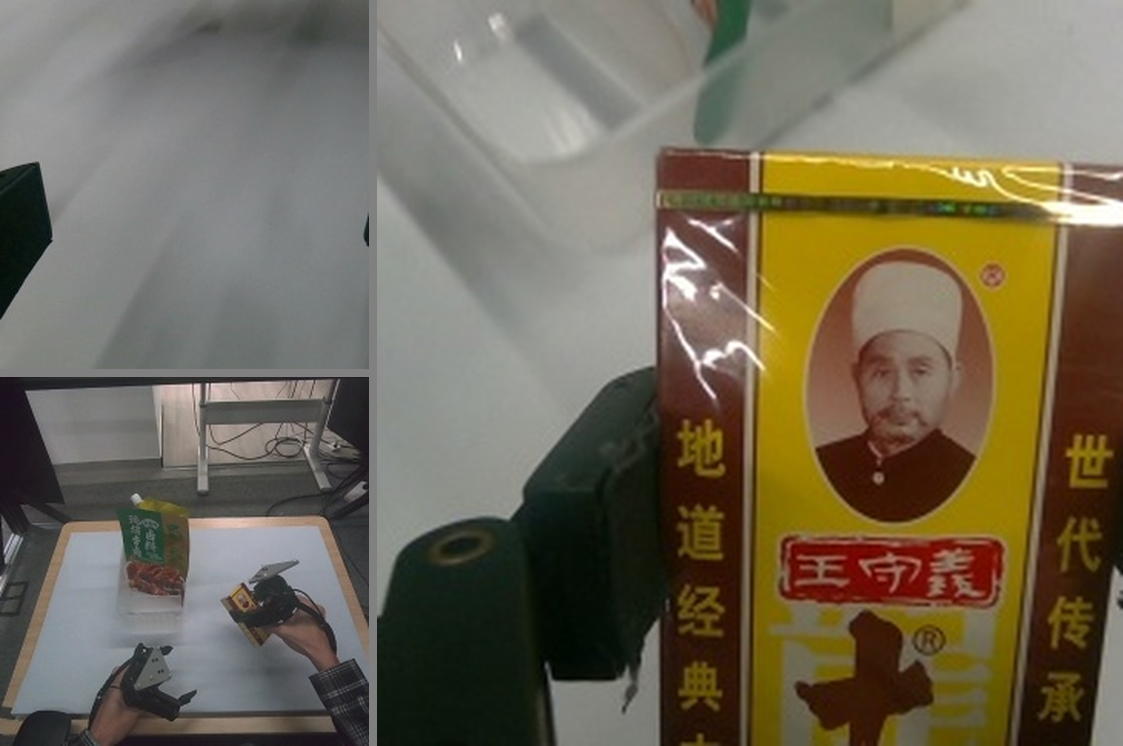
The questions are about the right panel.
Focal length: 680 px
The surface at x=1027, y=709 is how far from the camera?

8.2 cm.

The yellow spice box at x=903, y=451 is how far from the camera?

7.8 cm.

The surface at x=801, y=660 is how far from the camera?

8.3 cm.

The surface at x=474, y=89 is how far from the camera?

27.8 cm.

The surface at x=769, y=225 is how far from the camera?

7.5 cm.

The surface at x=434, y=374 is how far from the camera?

22.6 cm.

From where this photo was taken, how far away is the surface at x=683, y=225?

7.6 cm.

